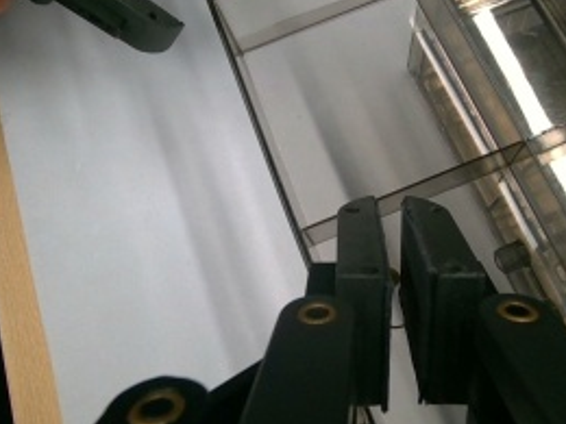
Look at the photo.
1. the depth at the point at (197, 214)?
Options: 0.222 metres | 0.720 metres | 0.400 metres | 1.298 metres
0.222 metres
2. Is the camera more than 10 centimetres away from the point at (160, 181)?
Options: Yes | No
Yes
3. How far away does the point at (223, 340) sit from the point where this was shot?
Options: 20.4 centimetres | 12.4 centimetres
20.4 centimetres
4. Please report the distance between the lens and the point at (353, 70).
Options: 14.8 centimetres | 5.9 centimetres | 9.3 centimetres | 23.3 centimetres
23.3 centimetres
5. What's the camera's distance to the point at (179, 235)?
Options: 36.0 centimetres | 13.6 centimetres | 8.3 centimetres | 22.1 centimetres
22.1 centimetres
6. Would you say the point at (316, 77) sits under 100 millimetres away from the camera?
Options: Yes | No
No
